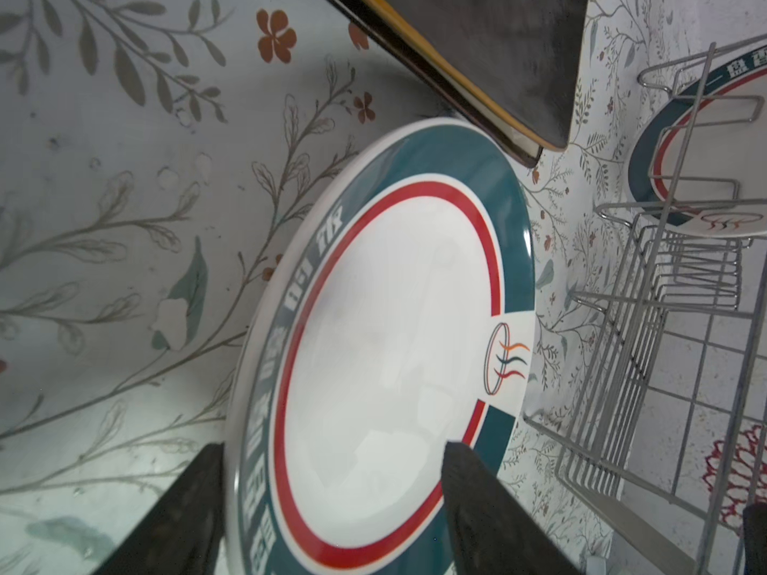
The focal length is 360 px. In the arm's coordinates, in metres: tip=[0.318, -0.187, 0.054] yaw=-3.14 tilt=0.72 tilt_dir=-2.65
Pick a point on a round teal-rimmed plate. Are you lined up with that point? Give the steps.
Round teal-rimmed plate: pixel (386, 359)
Where the gripper would land, going straight down: (277, 414)
Error right in the picture ≈ 0.064 m
Error up in the picture ≈ -0.005 m, after correcting for the viewing angle (in raw pixels, the point is above the landing spot)
Picture right, in the arm's axes = (cos(yaw), sin(yaw)) = (cos(-3.14), sin(-3.14)) = (-1.000, -0.002)
Picture up, in the arm's axes = (-sin(yaw), cos(yaw)) = (0.002, -1.000)
Move = error right × picture right + error up × picture up = 0.064 × (-1.000, -0.002) + (-0.005) × (0.002, -1.000) = (-0.064, 0.005) m
Target = tip + move = (0.318, -0.187) + (-0.064, 0.005) = (0.254, -0.182) m
Length of the move = √((-0.064)² + 0.005²) = 0.064 m
Lined up (within 0.02 m)? 0.064 ≥ 0.02, so no
